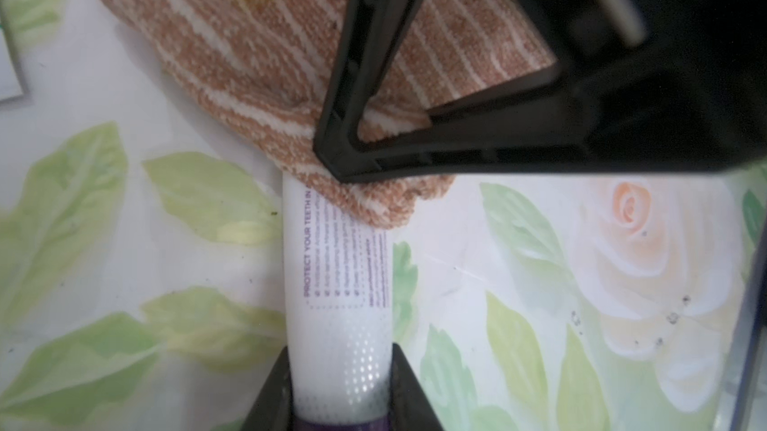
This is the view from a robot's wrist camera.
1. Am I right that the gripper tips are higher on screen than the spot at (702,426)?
yes
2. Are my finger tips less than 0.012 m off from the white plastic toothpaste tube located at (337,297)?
no
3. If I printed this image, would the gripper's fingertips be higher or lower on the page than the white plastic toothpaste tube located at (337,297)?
lower
